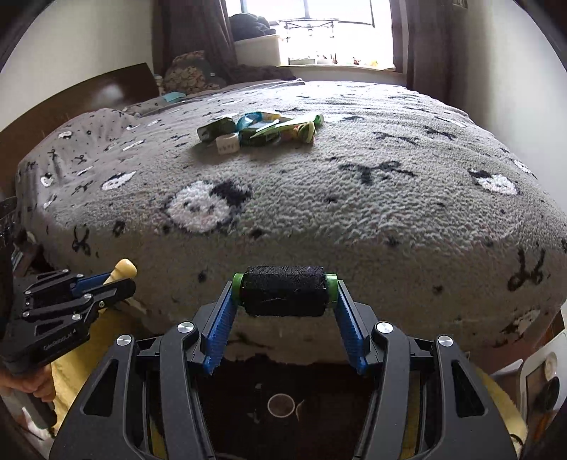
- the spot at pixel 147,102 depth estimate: 103.8cm
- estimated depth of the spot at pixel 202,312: 8.4cm
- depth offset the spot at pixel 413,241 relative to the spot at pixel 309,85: -72.7cm
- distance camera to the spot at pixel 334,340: 19.8cm
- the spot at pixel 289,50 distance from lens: 144.4cm
